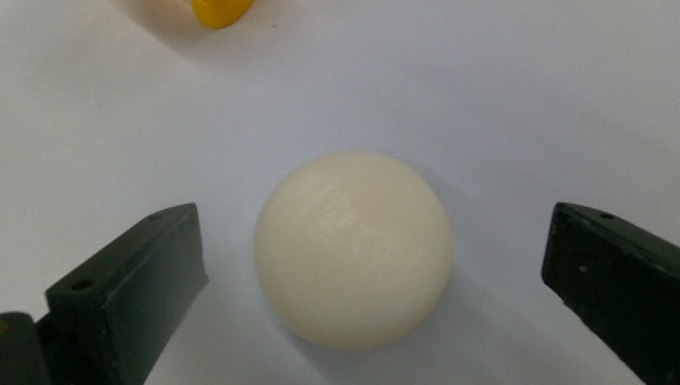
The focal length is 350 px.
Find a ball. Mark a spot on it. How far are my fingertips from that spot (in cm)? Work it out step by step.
Where the fingertips would meet: pixel (367, 212), depth ≈ 11.2 cm
Ball: pixel (353, 249), depth ≈ 10.5 cm
Ahead = object depth - fingertip depth = 10.5 - 11.2 = -0.7 cm
Right of the fingertips ≈ -0.5 cm
Down from the fingertips ≈ 1.1 cm
Total distance = sqrt(ahead^2 + right^2 + down^2) = sqrt((-0.7)^2 + (-0.5)^2 + 1.1^2) = 1.4 cm
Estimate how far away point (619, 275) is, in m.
0.070
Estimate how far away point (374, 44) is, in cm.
18.7
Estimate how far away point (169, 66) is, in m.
0.192
